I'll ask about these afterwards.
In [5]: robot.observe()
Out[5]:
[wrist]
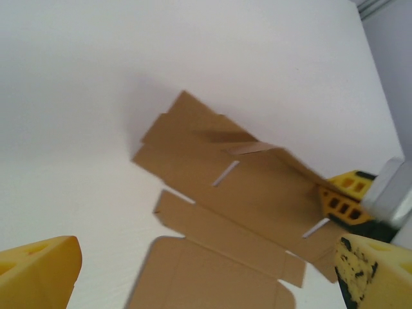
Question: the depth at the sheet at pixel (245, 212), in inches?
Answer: 11.7

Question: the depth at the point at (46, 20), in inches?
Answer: 9.7

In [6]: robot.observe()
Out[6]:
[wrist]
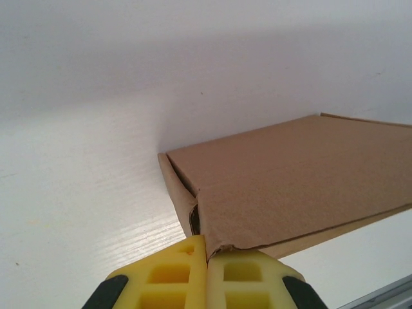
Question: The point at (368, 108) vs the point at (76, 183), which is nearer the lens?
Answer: point at (76, 183)

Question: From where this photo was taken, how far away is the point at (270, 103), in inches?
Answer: 8.6

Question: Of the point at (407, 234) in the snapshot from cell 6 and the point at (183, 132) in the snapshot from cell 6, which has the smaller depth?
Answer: point at (183, 132) in the snapshot from cell 6

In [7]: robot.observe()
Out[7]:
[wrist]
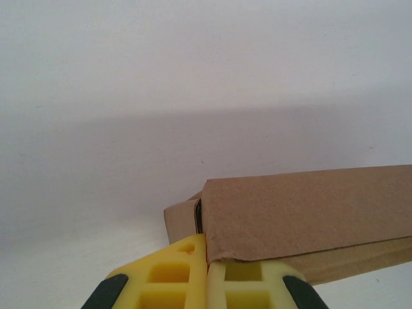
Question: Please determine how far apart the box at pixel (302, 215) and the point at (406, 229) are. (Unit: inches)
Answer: 1.6

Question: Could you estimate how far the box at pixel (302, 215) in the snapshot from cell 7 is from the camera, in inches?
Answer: 3.6

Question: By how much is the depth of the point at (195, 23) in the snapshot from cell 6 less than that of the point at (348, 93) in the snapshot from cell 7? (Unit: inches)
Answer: 2.6

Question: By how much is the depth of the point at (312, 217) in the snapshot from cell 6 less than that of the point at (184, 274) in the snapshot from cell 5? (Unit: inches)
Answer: 6.5

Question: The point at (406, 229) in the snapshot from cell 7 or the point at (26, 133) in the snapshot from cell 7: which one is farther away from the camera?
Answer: point at (26, 133) in the snapshot from cell 7

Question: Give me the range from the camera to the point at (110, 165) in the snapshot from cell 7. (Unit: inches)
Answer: 7.2

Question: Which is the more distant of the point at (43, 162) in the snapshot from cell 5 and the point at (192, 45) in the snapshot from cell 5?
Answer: point at (192, 45) in the snapshot from cell 5

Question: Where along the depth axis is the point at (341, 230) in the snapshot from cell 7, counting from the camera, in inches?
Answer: 3.5

